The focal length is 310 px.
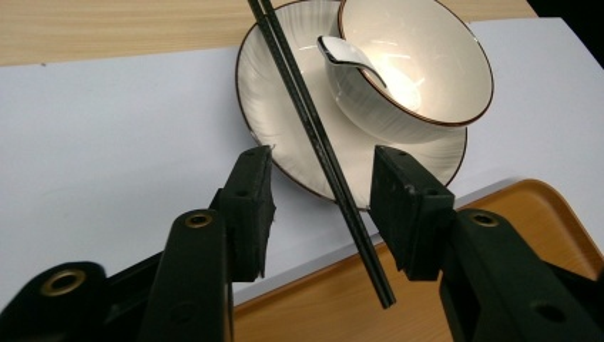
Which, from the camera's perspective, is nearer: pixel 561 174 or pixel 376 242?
pixel 376 242

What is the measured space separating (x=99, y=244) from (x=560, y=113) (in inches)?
17.29

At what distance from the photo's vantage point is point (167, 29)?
0.822ft

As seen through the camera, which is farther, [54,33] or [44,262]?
[54,33]

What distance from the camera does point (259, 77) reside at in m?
0.224

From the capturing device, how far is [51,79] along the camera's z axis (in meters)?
0.191

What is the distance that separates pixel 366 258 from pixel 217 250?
12.7 cm

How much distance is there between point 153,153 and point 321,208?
0.114 metres

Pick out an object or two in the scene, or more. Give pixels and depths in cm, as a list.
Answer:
- ribbed white plate (271,107): 22.2 cm

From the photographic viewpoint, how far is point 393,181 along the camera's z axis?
0.304ft

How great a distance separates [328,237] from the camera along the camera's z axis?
8.16 inches

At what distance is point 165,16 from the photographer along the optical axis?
25.5 cm

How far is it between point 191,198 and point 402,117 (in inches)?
5.28

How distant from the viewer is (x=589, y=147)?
0.326 m

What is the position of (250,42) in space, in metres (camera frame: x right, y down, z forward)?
(-0.036, -0.089, 0.212)

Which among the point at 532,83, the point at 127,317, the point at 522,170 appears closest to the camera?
the point at 127,317

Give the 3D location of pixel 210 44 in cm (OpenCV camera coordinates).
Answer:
(-7.7, -10.6, 25.8)

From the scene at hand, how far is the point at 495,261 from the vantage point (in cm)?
6.1
